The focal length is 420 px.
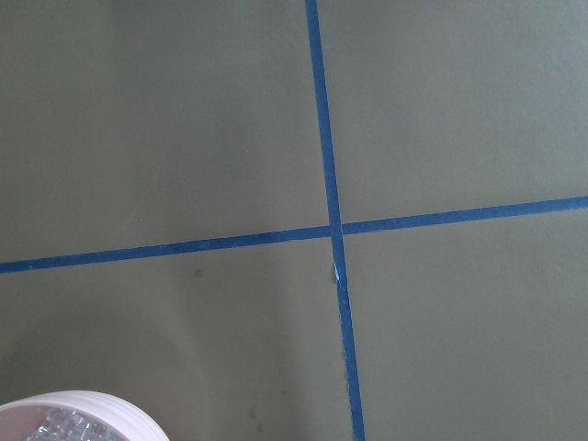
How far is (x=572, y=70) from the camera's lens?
36.8 cm

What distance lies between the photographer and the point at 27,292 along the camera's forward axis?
40.1cm

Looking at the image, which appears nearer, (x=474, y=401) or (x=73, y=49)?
(x=474, y=401)

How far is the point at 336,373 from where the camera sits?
0.379m

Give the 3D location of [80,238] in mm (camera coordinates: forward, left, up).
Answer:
(397, 201, -18)

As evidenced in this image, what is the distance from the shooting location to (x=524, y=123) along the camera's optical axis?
0.370 meters

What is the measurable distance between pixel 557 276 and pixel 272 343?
25.6 cm

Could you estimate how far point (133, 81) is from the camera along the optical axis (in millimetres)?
395

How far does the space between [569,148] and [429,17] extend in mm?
167

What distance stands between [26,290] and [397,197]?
357 mm

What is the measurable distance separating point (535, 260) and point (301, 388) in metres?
0.234

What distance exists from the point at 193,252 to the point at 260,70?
0.581 ft

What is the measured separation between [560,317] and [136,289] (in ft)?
1.241

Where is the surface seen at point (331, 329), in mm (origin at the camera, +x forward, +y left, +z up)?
(380, -32, -99)

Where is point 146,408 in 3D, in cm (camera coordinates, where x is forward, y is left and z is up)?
(39.1, 13.7, -17.4)

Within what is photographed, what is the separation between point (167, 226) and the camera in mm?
392

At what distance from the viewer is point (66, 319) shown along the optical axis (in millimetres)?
398

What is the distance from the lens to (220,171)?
15.30 inches

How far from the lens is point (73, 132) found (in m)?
0.399
